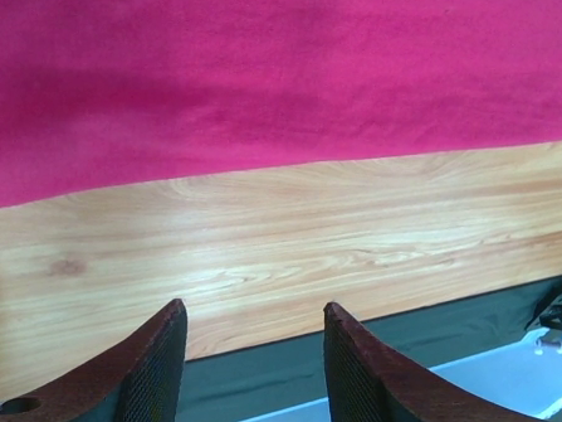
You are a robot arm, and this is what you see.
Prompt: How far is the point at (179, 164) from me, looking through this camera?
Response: 195 mm

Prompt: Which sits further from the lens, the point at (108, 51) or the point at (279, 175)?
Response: The point at (279, 175)

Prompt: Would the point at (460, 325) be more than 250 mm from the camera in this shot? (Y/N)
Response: Y

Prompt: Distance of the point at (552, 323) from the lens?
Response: 493 mm

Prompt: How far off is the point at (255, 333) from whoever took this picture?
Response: 333 mm

